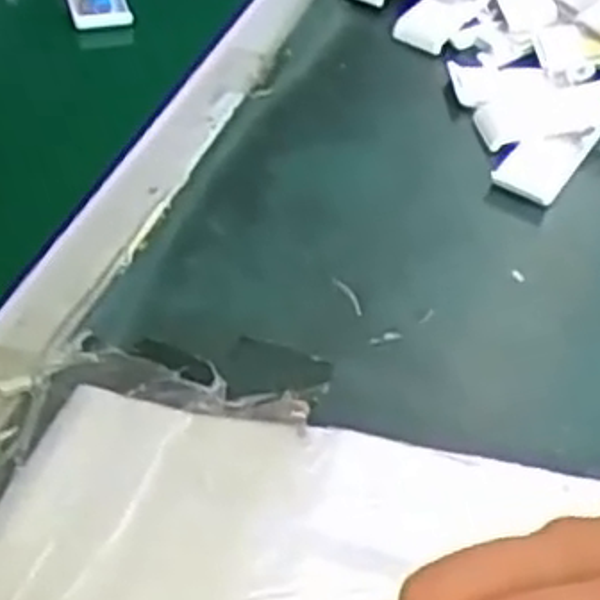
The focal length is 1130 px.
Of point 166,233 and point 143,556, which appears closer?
point 143,556

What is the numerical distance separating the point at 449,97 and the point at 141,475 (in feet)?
1.187

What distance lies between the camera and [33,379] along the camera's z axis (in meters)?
0.553

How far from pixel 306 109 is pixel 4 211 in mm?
531

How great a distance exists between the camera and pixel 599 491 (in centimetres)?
52.1

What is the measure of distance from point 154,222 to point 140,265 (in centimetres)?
3.4

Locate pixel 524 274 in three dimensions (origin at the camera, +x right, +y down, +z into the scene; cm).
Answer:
(12.9, -1.5, 64.2)

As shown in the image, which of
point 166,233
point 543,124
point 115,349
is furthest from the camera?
point 543,124

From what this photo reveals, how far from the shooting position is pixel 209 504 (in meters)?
0.513

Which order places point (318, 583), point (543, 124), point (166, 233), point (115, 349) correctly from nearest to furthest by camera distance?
point (318, 583), point (115, 349), point (166, 233), point (543, 124)

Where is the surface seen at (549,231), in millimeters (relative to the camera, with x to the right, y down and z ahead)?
(150, -41, 671)

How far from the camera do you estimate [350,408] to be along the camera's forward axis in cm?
55.0

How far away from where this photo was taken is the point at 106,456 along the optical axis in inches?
20.91

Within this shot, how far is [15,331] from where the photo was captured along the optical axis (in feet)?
1.919

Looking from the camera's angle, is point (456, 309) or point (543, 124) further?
point (543, 124)

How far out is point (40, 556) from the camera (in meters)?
0.485

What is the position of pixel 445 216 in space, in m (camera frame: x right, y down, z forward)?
(0.088, -0.050, 0.673)

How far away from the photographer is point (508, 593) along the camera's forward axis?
22.3 centimetres

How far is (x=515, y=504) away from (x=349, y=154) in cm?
27.7

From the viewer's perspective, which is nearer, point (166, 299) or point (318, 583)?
point (318, 583)

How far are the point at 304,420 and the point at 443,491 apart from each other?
0.073 metres

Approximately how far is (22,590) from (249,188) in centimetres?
28.2

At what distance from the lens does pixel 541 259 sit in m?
0.650
